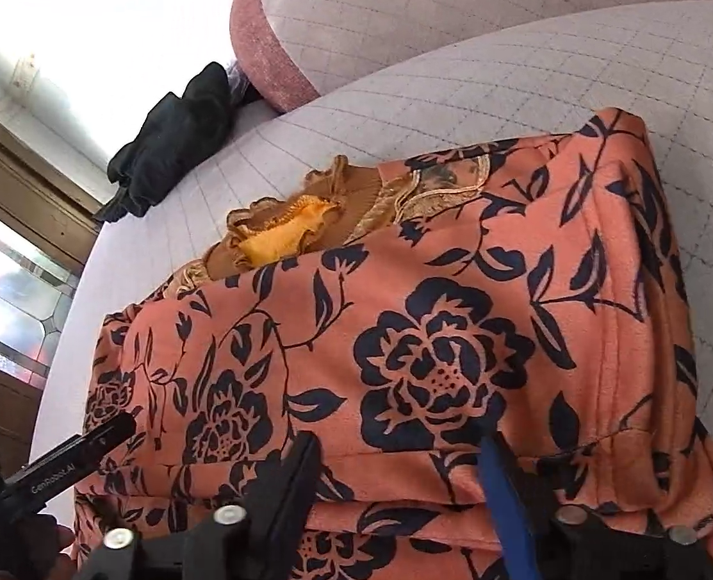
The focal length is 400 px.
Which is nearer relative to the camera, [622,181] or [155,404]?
[622,181]

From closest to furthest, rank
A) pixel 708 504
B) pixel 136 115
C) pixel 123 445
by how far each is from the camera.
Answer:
pixel 708 504
pixel 123 445
pixel 136 115

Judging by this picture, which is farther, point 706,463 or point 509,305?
point 509,305

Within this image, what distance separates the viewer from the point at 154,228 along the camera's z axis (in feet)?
1.653

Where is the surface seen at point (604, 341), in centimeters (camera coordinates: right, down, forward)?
(8.3, 1.5, 11.2)

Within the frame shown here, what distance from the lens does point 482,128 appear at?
23.7 cm

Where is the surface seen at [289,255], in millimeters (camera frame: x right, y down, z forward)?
(-42, -22, 246)

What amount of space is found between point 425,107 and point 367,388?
23.5 cm

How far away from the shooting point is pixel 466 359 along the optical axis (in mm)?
145

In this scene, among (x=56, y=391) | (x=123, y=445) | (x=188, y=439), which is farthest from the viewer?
(x=56, y=391)

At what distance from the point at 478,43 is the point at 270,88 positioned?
0.290 metres

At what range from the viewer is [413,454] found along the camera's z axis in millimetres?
135

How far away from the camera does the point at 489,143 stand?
21.1cm

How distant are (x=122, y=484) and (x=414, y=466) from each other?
216mm

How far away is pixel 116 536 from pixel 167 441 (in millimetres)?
177

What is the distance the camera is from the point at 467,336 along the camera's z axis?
14.7 cm

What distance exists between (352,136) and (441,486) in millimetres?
289

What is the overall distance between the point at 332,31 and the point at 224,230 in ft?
0.895

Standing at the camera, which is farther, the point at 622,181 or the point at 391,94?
the point at 391,94

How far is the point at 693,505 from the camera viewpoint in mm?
66

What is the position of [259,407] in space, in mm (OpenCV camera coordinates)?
(-51, 60, 193)

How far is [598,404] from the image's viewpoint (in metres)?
0.107

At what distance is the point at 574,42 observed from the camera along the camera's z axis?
24.3 cm
